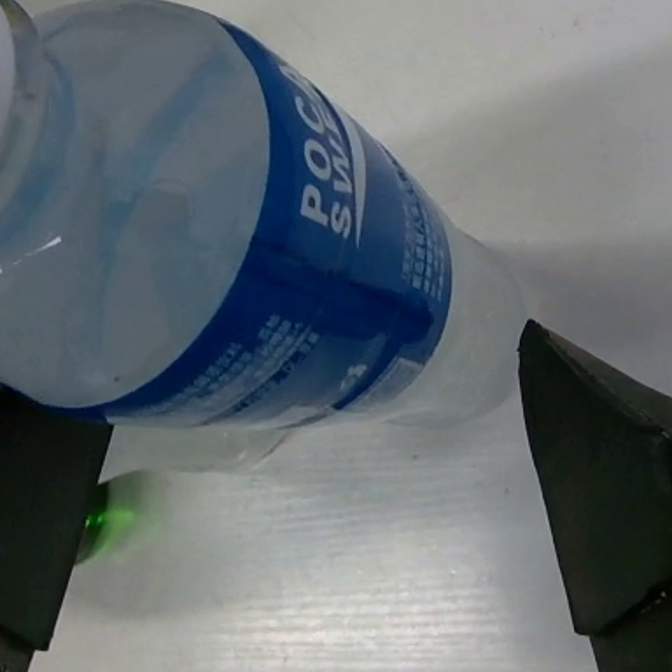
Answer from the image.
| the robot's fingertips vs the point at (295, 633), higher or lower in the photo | higher |
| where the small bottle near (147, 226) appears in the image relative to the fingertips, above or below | above |
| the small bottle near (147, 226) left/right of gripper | left |
